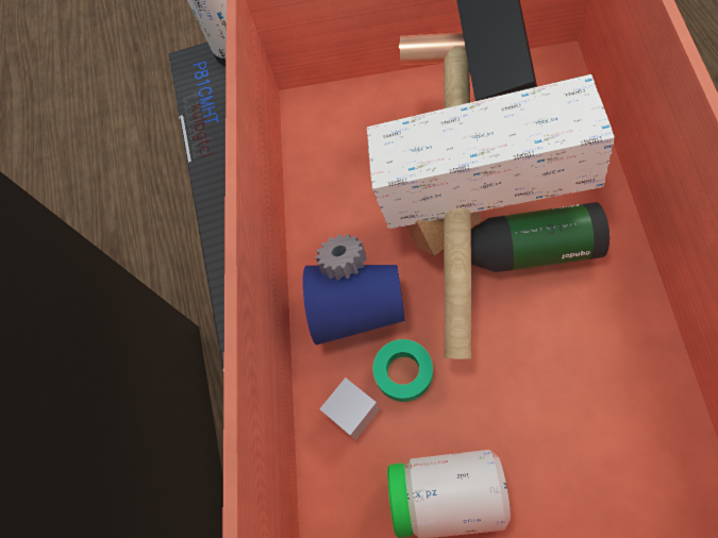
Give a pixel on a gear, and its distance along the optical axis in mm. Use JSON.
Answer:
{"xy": [340, 256], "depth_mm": 499}

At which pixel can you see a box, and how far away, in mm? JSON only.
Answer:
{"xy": [491, 152], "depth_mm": 450}

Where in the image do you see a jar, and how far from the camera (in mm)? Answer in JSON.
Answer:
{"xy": [448, 496], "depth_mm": 427}

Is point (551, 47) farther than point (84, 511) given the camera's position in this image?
No

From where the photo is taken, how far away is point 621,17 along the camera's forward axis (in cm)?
55.3

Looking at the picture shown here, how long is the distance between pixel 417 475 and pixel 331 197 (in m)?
0.327

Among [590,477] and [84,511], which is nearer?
[590,477]

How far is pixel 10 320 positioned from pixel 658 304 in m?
0.848

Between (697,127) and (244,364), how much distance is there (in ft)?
1.348

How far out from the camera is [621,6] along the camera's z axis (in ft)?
1.803

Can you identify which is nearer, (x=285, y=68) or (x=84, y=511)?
(x=285, y=68)

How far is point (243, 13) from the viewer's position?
1.861ft

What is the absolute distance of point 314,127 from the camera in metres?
0.678

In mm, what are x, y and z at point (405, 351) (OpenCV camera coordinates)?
(46, 80, 525)

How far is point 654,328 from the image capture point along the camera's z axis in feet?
1.712

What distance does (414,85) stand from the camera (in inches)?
26.94

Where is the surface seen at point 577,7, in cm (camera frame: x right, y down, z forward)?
(25.4, -30.4, 63.5)

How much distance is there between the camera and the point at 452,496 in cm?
42.6

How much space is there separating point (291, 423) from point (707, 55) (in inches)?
76.25

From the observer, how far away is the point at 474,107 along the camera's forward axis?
1.564 feet
